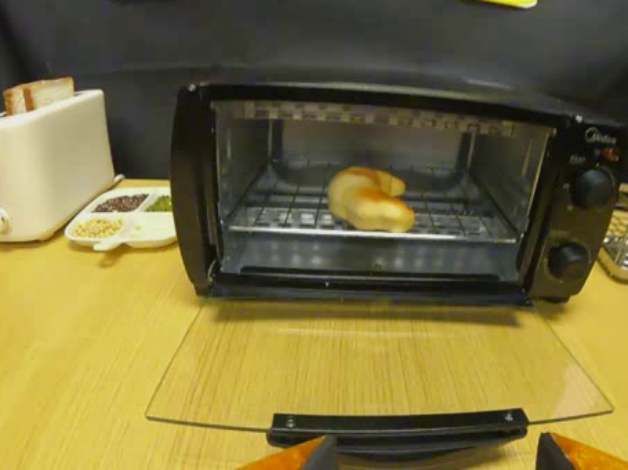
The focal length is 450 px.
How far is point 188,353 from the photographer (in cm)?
30.9

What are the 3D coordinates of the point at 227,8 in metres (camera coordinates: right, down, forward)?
(-0.164, -0.393, 0.601)

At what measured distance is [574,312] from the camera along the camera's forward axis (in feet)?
1.116

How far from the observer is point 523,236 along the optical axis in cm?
31.4

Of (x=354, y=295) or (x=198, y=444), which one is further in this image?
(x=354, y=295)

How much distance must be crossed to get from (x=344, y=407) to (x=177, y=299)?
0.185 m

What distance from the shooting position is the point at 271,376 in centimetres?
29.0

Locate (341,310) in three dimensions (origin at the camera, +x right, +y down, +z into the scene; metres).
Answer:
(0.021, 0.070, 0.356)

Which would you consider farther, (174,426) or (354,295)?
(354,295)

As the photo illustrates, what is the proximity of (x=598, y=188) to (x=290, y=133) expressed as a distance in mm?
350

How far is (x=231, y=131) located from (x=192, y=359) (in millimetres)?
192

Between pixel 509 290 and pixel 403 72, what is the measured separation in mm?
459

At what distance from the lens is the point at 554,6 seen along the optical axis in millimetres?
556

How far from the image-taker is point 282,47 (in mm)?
629

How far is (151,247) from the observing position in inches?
17.74

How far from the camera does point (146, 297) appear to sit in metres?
0.372

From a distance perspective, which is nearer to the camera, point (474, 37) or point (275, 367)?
point (275, 367)
